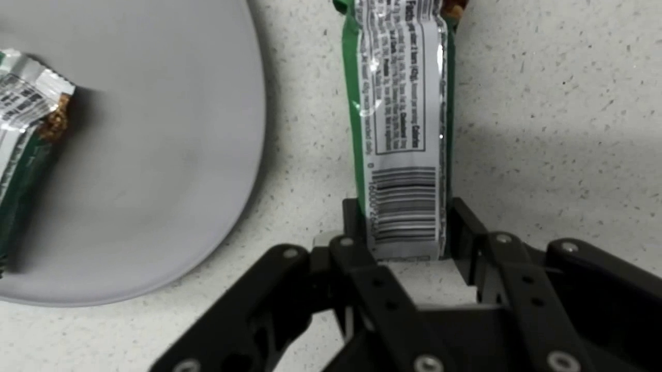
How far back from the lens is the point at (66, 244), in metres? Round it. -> 0.23m
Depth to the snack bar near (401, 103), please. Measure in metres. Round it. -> 0.14m
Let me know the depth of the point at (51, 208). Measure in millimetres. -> 219mm
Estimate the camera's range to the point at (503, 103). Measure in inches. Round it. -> 8in
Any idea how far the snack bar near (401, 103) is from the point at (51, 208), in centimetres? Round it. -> 21cm
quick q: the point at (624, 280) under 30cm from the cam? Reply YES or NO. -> YES
